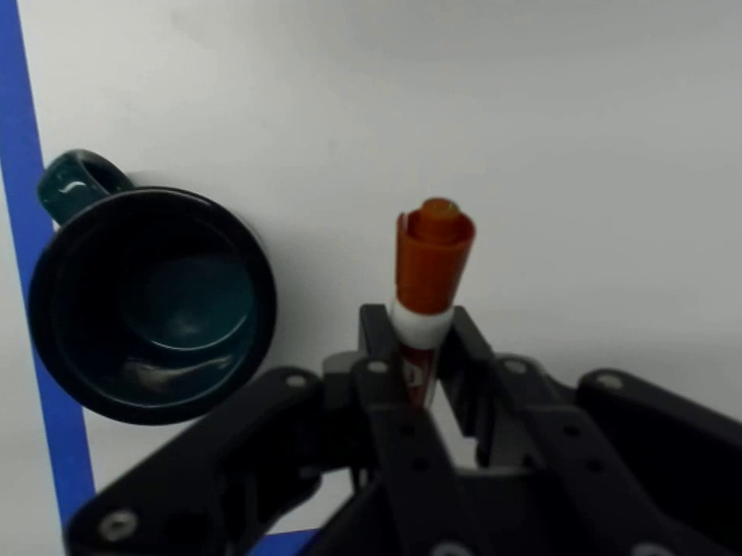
Input: If the camera image were flipped horizontally, on which side of the marker at (436, 230) would the cup at (154, 288) appear, left or right?
A: right B: left
Output: A
Input: If the marker at (436, 230) is ranked as less distant from the camera than the cup at (154, 288), is that ranking wrong or correct?
A: correct B: wrong
Output: A
Input: Counting pixel columns from the left edge, does the marker at (436, 230) sit in a higher-numbered column than the cup at (154, 288)?
A: no B: yes
Output: B
